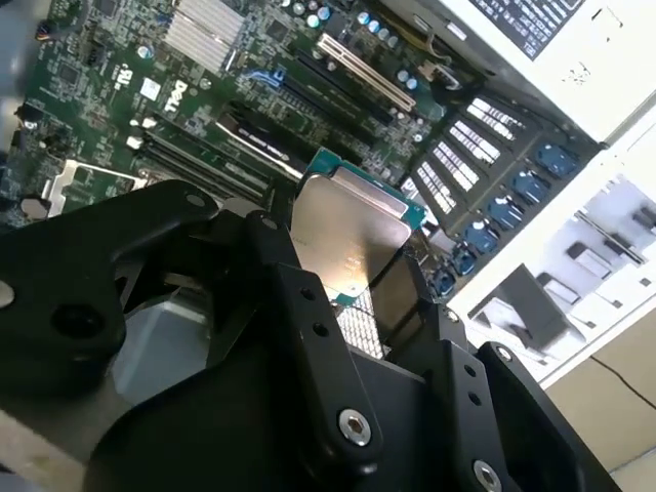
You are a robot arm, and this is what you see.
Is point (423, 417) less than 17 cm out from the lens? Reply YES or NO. YES
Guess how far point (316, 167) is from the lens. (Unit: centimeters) 13.2 cm
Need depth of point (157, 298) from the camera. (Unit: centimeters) 9.6 cm
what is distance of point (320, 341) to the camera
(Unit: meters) 0.075 m
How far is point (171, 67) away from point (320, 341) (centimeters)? 29.5 cm
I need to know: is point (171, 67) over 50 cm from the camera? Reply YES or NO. NO
